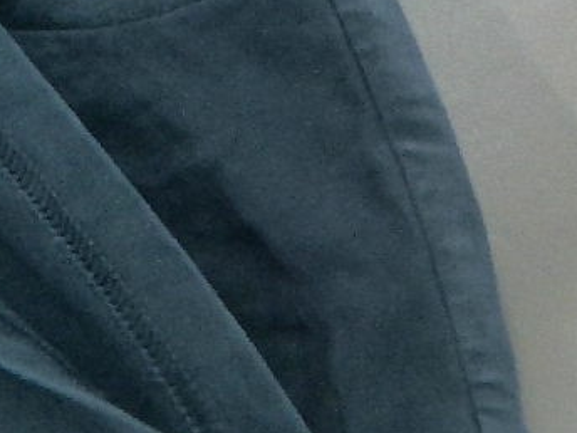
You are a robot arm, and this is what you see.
Question: How far is the spot at pixel [61, 161] away from the spot at pixel [551, 163]?
[1] 8 inches
[2] 3 inches
[3] 5 inches
Answer: [3]

Question: Work out how far the spot at pixel [79, 245] is from the spot at pixel [431, 361]. No need to be exact.
Answer: 3 inches

Question: What's the depth of the spot at pixel [57, 311] in this frame?
[1] 7 inches
[2] 14 inches
Answer: [1]

Question: Based on this photo, what's the distance between the spot at pixel [317, 47] and the spot at pixel [418, 380]? No need to be exact.
Answer: 3 inches

